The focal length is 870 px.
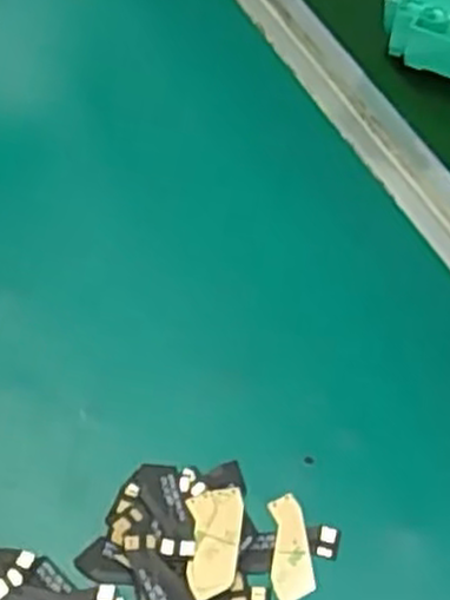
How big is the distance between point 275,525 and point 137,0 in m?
0.315

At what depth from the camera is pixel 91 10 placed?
0.487m

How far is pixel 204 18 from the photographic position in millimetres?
474

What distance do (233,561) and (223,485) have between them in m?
0.028

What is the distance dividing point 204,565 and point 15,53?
309mm

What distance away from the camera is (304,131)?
1.413 feet

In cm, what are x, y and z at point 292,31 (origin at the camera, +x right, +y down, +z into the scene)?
(3.8, -14.9, 48.3)

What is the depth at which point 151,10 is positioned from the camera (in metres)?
0.483

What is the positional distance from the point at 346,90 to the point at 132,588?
27.0 centimetres

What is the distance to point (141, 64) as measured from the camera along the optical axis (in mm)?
468

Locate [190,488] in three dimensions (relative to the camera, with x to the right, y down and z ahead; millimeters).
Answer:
(-12, 66, 307)

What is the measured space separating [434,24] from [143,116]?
155mm

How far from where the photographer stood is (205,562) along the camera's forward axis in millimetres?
288

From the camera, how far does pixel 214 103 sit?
448mm

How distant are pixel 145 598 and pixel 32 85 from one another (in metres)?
0.293

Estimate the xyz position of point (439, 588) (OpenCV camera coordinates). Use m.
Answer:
(0.073, 0.098, 0.290)

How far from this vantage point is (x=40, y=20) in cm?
48.7

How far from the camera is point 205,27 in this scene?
0.471 m
